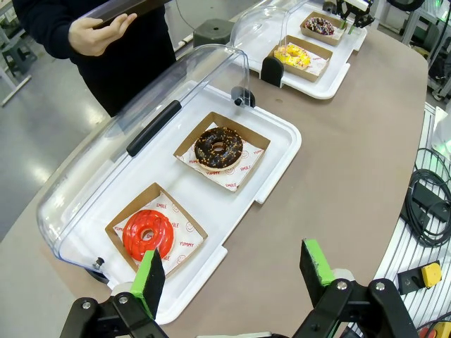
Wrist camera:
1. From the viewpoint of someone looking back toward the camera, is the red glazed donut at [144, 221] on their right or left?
Right.
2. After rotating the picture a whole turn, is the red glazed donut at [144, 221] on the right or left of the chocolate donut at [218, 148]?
Left.
